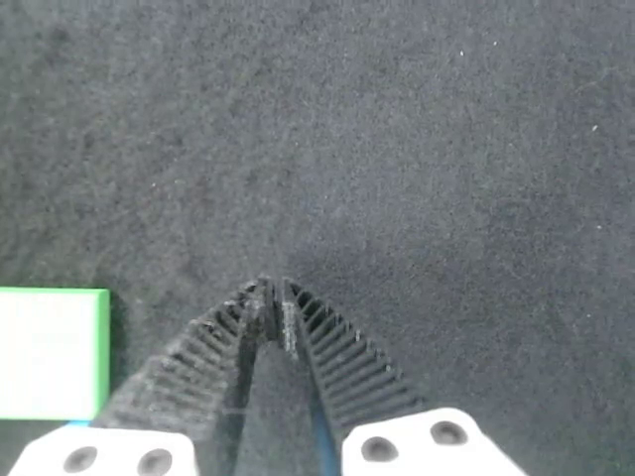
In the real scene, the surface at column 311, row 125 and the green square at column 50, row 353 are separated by 0.096 m, point to point.
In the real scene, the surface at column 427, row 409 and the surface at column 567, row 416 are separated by 0.091 m, point to point.
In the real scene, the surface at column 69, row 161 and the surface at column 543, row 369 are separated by 0.157 m, point to point.
